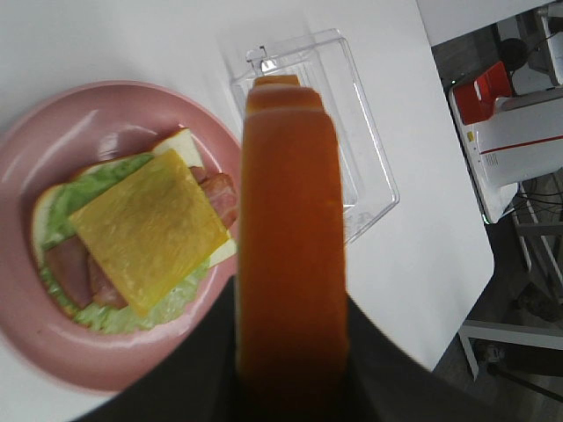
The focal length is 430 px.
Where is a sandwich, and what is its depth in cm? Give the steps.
Pixel: (127, 236)
Opposite edges: (109, 161), (172, 319)
Size in pixels = √((172 − 109)² + (319 − 161)²) = 170 px
Real size ≈ 11.9 cm
Distance from the camera = focal length × real size / size in pixels = 430 × 11.9 / 170 = 30.1 cm
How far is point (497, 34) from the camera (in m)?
2.89
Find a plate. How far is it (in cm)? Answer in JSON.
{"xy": [98, 122], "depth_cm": 30.7}
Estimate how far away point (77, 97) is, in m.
0.28
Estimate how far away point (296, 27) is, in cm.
47.5
